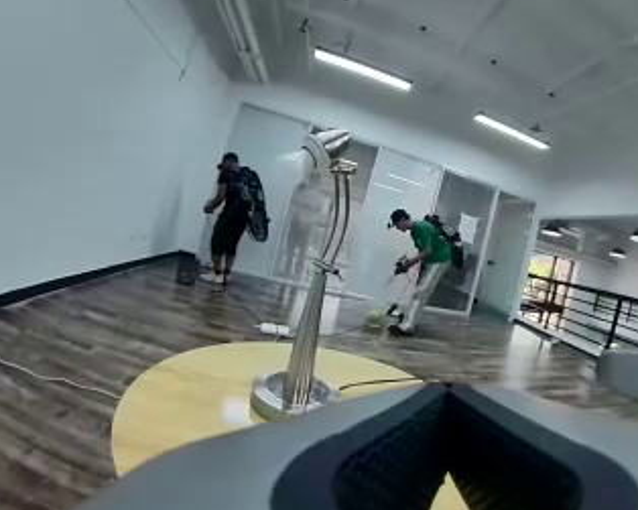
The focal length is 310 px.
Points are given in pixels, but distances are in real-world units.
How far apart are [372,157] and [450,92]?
1.81 metres

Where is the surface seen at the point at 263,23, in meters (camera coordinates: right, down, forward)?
(-1.112, -3.445, 4.246)

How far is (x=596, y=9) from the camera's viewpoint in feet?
5.62

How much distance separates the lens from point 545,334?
4046 millimetres

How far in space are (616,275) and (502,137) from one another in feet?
14.47

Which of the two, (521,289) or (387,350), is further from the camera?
(521,289)

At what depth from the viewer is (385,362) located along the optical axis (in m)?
2.60

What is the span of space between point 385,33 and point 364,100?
51.77 inches

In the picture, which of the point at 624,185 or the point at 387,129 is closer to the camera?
the point at 624,185

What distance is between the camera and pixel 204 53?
3.66 meters

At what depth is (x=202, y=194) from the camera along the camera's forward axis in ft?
16.26

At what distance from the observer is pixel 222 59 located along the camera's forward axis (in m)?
4.15

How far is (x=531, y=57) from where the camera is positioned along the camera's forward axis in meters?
2.96

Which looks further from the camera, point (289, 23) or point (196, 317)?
point (289, 23)

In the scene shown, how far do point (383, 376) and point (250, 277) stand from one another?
4233 millimetres

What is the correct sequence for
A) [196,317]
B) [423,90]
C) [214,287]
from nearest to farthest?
[196,317], [214,287], [423,90]

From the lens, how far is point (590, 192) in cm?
357.0

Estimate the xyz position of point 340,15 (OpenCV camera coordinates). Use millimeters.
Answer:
(40, -3178, 3556)

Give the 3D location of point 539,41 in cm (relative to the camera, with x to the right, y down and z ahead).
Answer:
(251.2, -274.8, 261.6)

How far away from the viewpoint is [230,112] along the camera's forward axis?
4.89 m

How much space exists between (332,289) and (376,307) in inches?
48.13

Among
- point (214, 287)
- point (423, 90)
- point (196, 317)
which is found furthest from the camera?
point (423, 90)

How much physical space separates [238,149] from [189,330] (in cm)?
327.7
